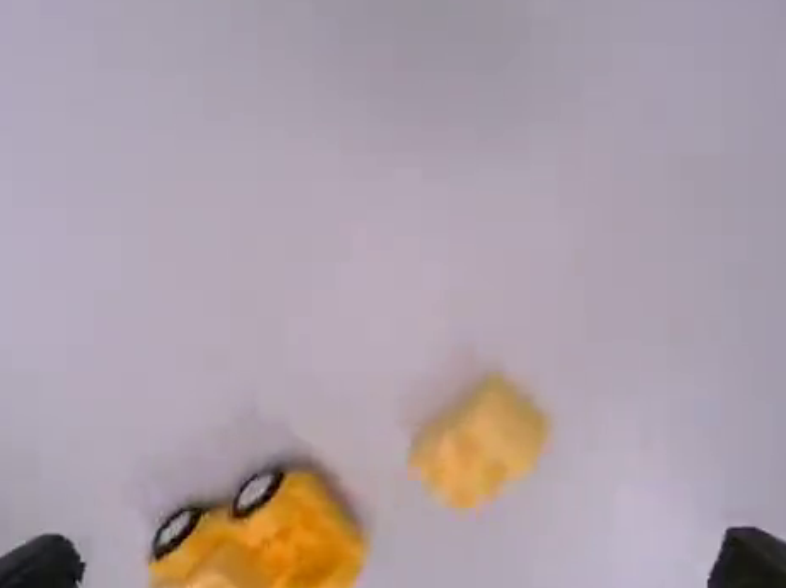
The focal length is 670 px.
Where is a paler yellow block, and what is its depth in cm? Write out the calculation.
Location: (486, 443)
Edges: (430, 486), (532, 404)
Span in the image = sqrt((532 - 430)^2 + (486 - 404)^2) = 131 px
Actual span ≈ 5.2 cm
Distance from the camera = focal length * actual span / span in the image = 670 * 5.2 / 131 = 26.6 cm
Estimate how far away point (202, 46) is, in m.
0.22
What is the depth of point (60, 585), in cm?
9.2
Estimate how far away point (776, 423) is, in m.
0.26
